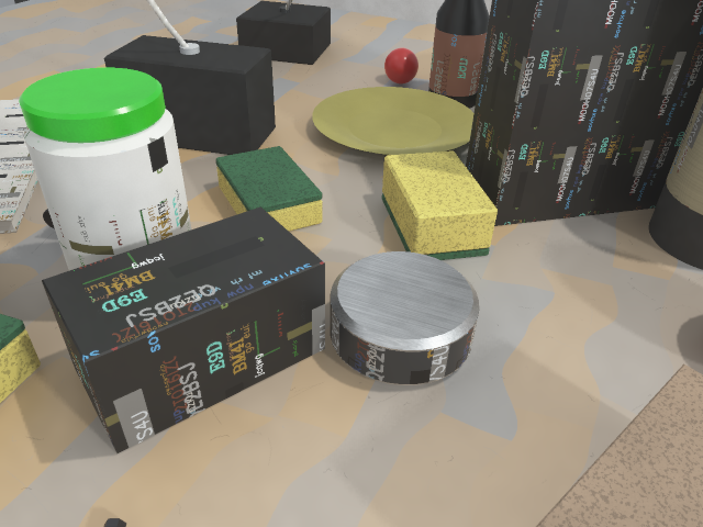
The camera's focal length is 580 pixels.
### Less than 82 cm from the camera: is that where the plate at (394, 120) is?
Yes.

### Along the viewing direction, how far away is the sponge at (270, 187)?
43.5 cm.

### Is the box at (189, 321) farther from the camera than the ball at (401, 65)?
No.

